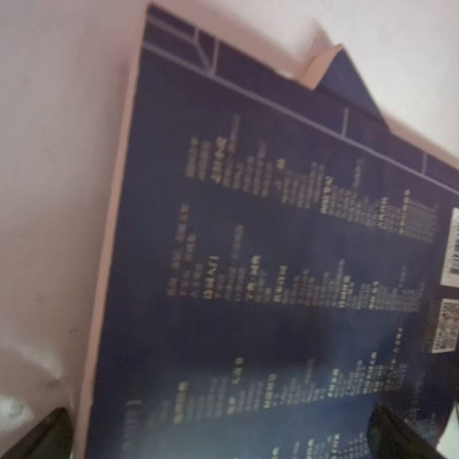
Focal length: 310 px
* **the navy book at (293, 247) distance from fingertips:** 0.058 meters.
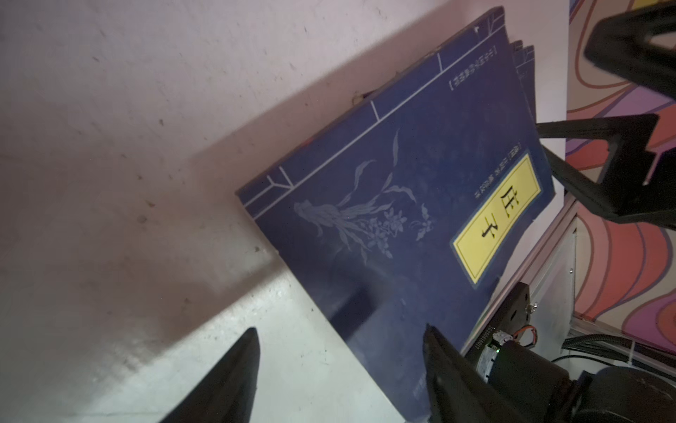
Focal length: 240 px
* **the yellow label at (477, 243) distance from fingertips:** 0.099 meters.
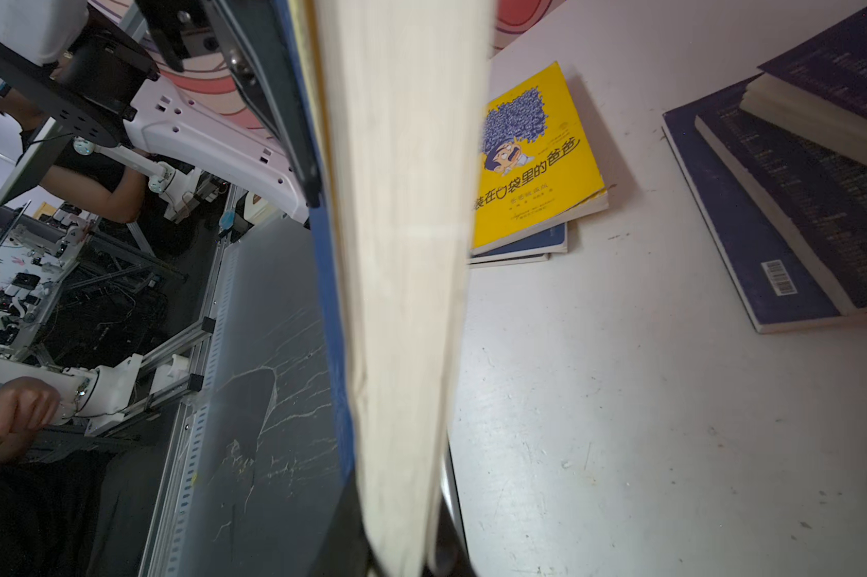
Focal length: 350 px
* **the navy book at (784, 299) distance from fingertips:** 0.306 meters.
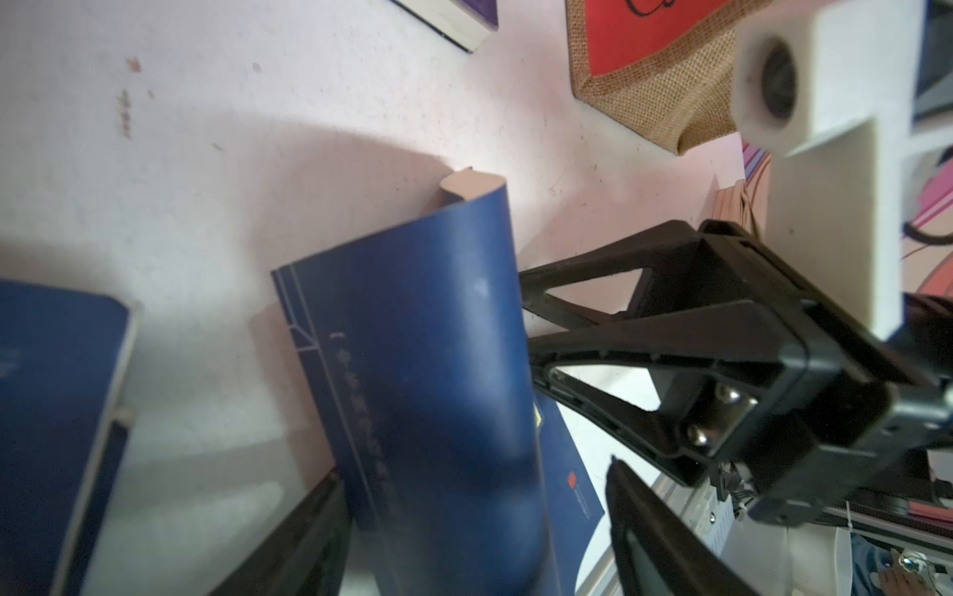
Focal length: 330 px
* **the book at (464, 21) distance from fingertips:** 0.149 meters.
